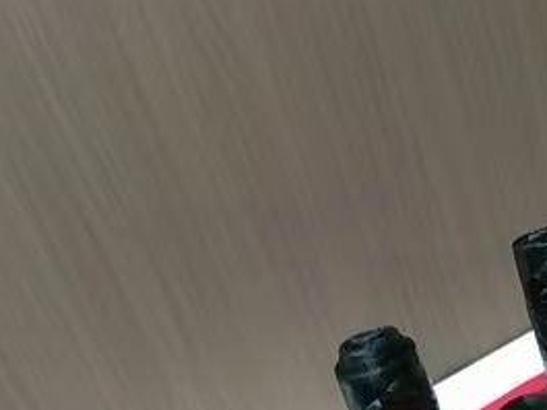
the depth at point (122,128)? -> about 537 mm
What distance is point (432,114) from the camera at? -> about 602 mm
I want to know how far point (62,305) is from the camera. -> about 544 mm
Is point (248,66) nearer than 1200 mm to the camera or not? Write 1 for yes and 0 for no. -> 1
Judging from the image, how far is point (62,305) from point (308,196)? -> about 178 mm
I'm checking: point (500,390) further than 900 mm from the camera? Write 1 for yes and 0 for no. -> 0
